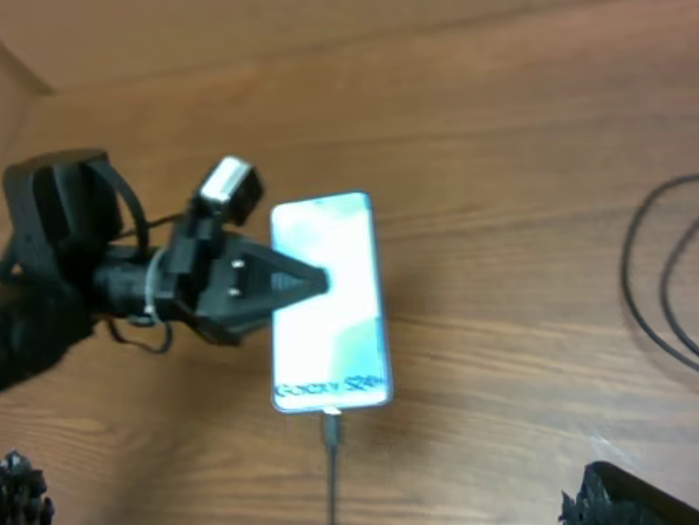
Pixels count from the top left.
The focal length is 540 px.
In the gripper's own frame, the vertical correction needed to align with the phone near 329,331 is 11 cm down.
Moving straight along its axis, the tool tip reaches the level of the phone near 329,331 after 25 cm.
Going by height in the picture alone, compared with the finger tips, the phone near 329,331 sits higher.
